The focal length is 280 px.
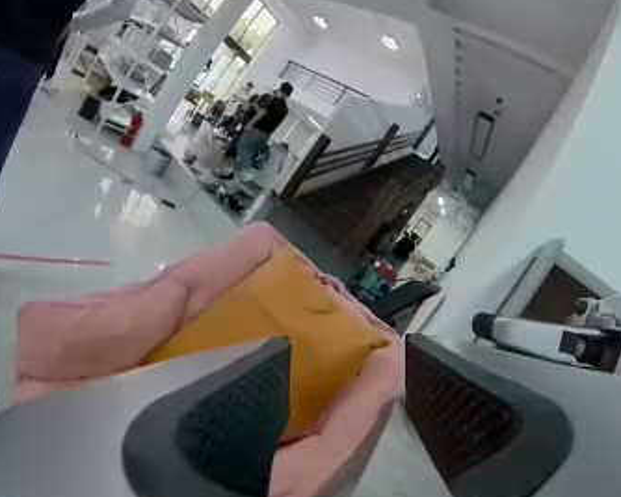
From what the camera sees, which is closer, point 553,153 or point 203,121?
point 553,153

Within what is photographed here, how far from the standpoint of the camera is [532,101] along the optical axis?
6.504 ft

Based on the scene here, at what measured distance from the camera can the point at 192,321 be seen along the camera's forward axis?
0.735 meters

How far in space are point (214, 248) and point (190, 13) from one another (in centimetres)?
370.5

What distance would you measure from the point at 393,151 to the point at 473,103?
334.8 centimetres

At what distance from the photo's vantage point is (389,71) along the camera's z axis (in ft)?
21.691

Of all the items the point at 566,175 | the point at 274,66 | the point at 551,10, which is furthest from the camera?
the point at 274,66

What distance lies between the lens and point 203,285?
78.8 centimetres

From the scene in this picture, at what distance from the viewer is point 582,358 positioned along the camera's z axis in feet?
0.544

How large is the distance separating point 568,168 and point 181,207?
9.916 feet

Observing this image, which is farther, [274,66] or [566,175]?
[274,66]

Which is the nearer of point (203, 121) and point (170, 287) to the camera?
point (170, 287)

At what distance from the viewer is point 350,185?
506.0 cm

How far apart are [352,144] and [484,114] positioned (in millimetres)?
2750

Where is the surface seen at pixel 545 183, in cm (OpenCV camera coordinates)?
(65.1, -15.9, 60.7)

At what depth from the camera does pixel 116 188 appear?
7.387 feet

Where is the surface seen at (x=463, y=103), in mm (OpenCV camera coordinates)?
(1930, -1800, 2904)

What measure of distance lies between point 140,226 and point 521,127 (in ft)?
13.139

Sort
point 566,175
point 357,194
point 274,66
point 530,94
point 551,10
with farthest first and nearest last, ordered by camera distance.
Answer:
1. point 274,66
2. point 357,194
3. point 530,94
4. point 551,10
5. point 566,175

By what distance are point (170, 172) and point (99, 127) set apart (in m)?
1.136

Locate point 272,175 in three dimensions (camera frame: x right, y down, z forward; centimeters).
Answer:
(-66.4, -121.6, 466.4)

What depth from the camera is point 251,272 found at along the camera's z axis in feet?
2.651

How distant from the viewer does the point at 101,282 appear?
1.419 meters
